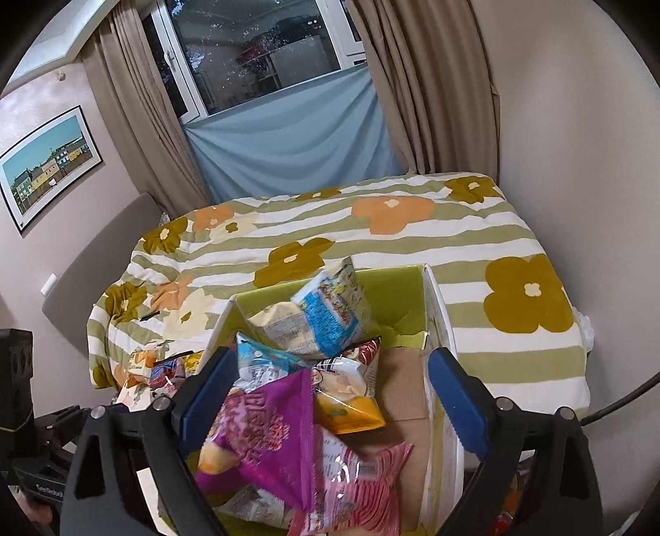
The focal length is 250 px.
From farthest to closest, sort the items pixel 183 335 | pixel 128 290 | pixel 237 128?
1. pixel 237 128
2. pixel 128 290
3. pixel 183 335

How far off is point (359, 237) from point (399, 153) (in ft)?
1.99

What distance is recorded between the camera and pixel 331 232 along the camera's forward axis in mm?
848

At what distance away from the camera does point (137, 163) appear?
1083mm

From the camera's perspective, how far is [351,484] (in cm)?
15.2

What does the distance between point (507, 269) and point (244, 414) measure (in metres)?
0.63

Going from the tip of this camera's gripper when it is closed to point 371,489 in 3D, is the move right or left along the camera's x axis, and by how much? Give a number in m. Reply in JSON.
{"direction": "right", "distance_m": 0.032}

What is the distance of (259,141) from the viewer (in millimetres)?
1195

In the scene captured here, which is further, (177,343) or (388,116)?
(388,116)

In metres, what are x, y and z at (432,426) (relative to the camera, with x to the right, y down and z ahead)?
(0.106, 0.150, 0.216)

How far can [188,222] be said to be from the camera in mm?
1140

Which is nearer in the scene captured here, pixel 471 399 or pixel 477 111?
pixel 471 399

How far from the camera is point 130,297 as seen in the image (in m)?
0.87

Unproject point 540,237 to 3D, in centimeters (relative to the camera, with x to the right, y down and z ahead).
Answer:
(72.8, -15.0, 64.5)

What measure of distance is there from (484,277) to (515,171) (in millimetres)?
605

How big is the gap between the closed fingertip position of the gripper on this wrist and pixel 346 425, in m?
0.12

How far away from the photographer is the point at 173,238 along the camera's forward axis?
108.8 centimetres

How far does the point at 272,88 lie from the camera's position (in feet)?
3.25

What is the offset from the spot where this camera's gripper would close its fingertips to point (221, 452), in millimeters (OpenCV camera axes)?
(-82, 91, 15)

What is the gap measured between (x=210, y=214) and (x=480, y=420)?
1.35 metres

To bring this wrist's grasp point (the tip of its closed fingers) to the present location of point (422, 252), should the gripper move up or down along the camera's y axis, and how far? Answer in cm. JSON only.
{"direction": "up", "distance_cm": 11.4}

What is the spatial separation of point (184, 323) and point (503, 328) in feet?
3.08

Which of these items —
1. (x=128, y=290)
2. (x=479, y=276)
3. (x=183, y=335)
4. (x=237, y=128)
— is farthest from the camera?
(x=237, y=128)

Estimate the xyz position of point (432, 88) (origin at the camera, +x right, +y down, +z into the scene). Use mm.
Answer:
(432, -811, 778)

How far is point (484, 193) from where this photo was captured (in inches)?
30.43

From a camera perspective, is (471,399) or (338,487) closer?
(471,399)

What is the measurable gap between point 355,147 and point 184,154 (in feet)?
3.17
